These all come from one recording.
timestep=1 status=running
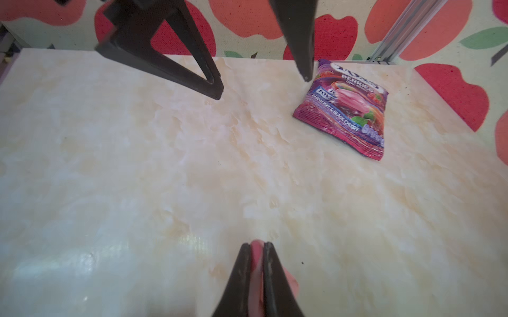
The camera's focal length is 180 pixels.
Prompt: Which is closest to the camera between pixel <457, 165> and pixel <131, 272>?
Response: pixel <131, 272>

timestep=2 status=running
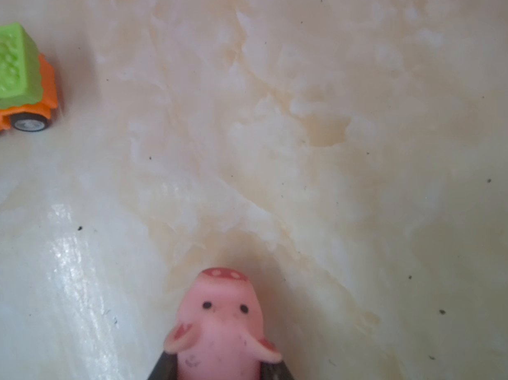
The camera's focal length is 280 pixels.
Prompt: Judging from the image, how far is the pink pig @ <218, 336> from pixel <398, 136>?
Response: 11.2 centimetres

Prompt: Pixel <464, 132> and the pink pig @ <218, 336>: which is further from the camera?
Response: pixel <464, 132>

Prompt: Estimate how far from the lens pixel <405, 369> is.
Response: 12.1 centimetres

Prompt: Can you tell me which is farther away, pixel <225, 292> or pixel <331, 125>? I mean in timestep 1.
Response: pixel <331, 125>

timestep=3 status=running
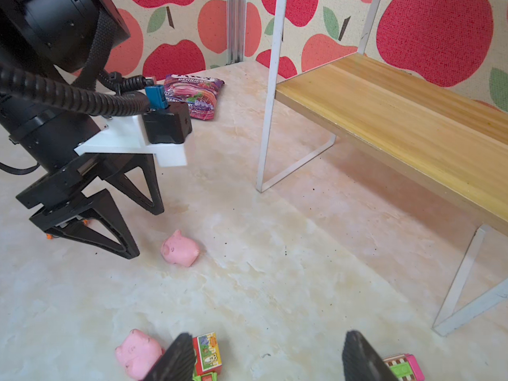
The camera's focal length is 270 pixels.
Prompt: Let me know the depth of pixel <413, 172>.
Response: 22.9 centimetres

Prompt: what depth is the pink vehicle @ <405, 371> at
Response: 23.5 centimetres

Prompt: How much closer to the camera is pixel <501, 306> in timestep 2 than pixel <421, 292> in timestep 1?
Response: 4.7 centimetres

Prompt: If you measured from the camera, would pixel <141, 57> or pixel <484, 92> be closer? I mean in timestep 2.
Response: pixel <141, 57>

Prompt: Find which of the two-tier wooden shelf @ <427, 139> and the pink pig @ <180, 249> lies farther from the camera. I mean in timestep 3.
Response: the pink pig

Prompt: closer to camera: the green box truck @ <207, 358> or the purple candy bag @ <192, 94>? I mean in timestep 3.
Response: the green box truck

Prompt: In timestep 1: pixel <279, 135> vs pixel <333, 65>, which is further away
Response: pixel <333, 65>

